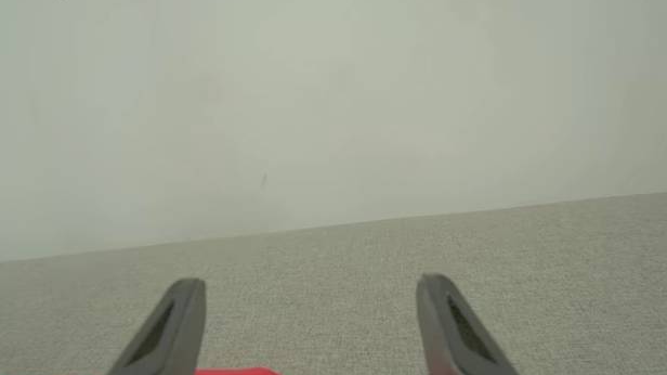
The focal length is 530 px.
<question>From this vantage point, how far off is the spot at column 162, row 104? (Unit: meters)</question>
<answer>Approximately 0.669 m.</answer>
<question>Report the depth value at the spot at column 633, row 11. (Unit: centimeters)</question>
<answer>Approximately 58.8 cm.</answer>
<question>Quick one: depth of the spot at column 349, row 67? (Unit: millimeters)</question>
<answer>Approximately 634 mm.</answer>
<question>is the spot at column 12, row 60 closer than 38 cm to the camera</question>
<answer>No.</answer>
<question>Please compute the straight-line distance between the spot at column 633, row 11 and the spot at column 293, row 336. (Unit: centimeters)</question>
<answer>Approximately 51.0 cm.</answer>
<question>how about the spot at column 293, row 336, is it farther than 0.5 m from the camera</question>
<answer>No.</answer>
